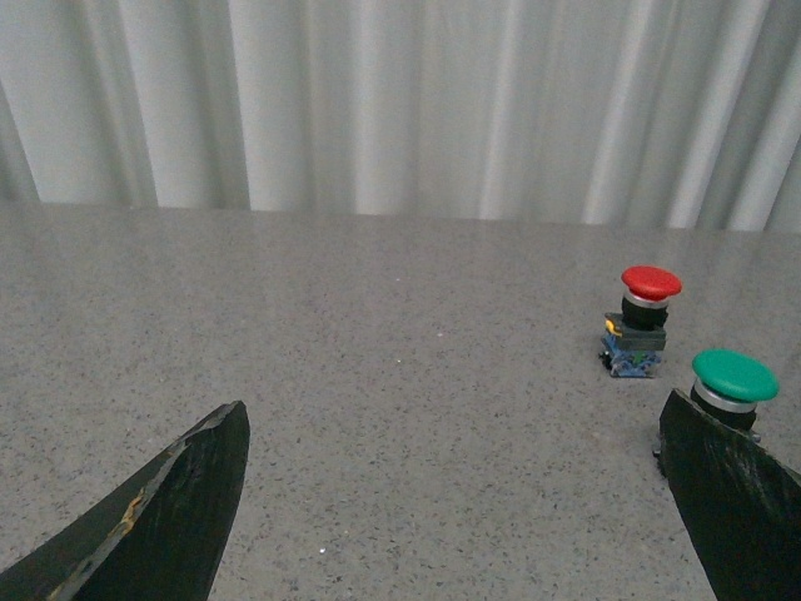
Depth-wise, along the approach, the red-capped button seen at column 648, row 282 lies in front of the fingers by 22.1cm.
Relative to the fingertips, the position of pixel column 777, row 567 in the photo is lower.
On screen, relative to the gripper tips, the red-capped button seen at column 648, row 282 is higher.
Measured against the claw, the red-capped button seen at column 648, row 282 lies right.
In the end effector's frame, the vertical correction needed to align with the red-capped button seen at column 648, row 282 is 8.3cm down.
